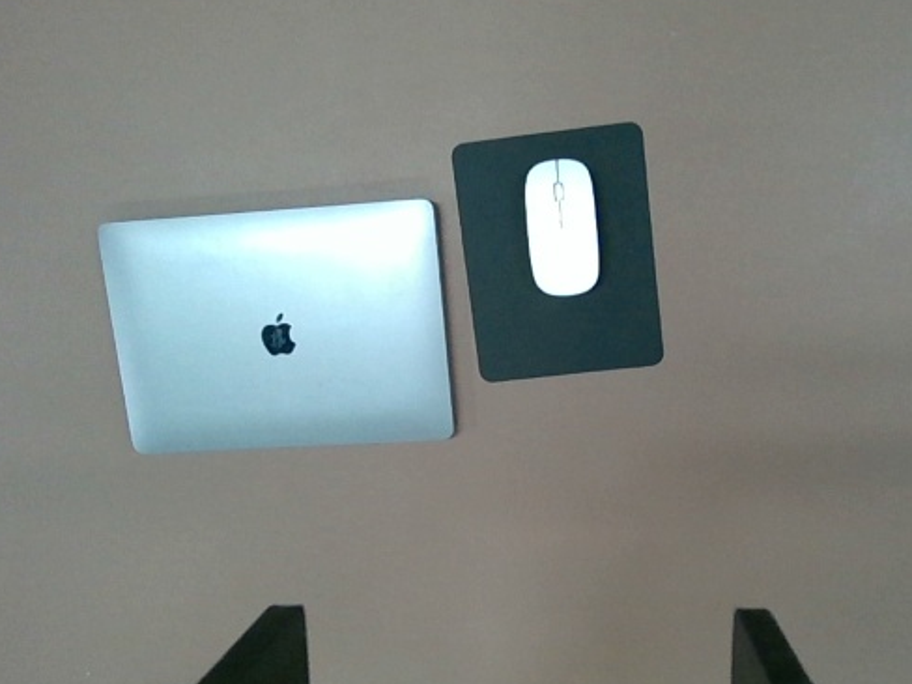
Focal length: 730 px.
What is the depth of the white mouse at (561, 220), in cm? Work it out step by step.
Real size ≈ 11.4 cm
Opposite edges: (557, 159), (566, 295)
Size in the image = √((566 − 557)² + (295 − 159)²) = 136 px
Depth = focal length × real size / size in the image = 730 × 11.4 / 136 = 61.2 cm
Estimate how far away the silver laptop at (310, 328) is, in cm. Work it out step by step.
Real size ≈ 30.5 cm
Opposite edges: (116, 343), (444, 318)
Size in the image = √((444 − 116)² + (343 − 318)²) = 329 px
Depth = focal length × real size / size in the image = 730 × 30.5 / 329 = 67.7 cm
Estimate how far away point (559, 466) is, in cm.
66.2
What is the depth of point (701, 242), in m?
0.625
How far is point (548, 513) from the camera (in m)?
0.669
